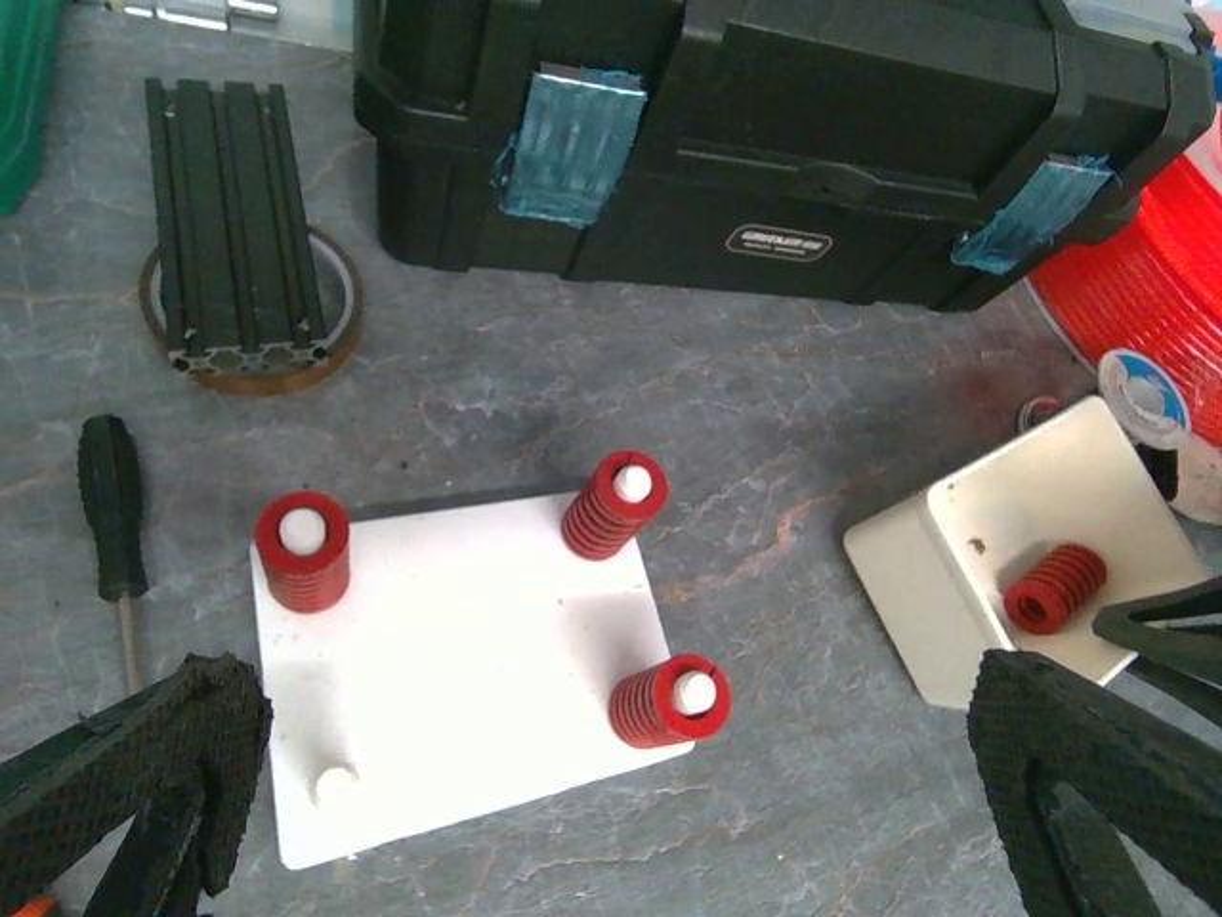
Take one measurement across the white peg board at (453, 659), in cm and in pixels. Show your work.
Real span ≈ 11.9 cm
Endpoints: (420, 514), (488, 812)
Span in pixels = √((488 − 420)² + (812 − 514)²) = 306 px
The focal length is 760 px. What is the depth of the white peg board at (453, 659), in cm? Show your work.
Depth = focal length × real span / span in pixels = 760 × 11.9 / 306 = 29.6 cm
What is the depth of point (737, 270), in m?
0.42
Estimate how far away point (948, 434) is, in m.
0.46
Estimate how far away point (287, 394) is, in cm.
32.9
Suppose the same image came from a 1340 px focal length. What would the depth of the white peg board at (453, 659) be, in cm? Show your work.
Depth = focal length × real span / span in pixels = 1340 × 11.9 / 306 = 52.1 cm
